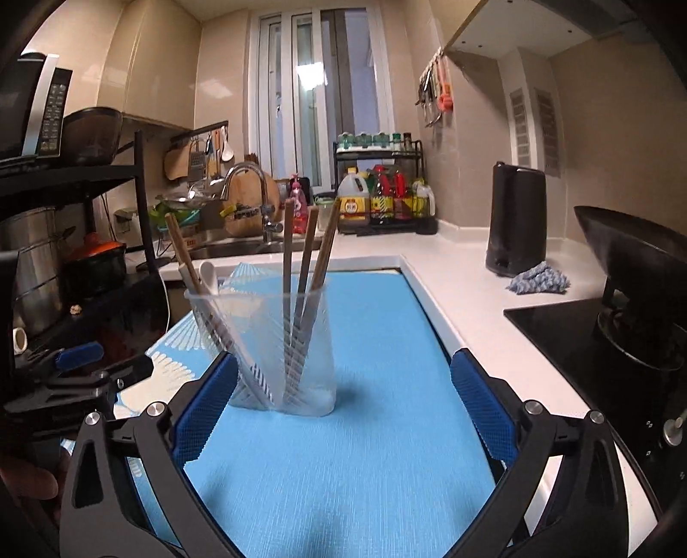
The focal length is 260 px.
Estimate depth: the bottle rack at (x=382, y=189). Tell me briefly.
Answer: About 1.054 m from the camera.
Estimate how far the black kettle at (x=518, y=219) lies from the blue cloth at (x=539, y=279) in the physical scene. Tell me briefly.
Answer: roughly 0.130 m
Is the spoon at (x=209, y=277) further back in the scene than point (x=173, y=167)?
Answer: No
Estimate, in the real 3D scene, the distance from the spoon at (x=209, y=277) to the bottle rack at (x=382, y=189). Answer in a sentence.
Answer: It comes to 0.933 m.
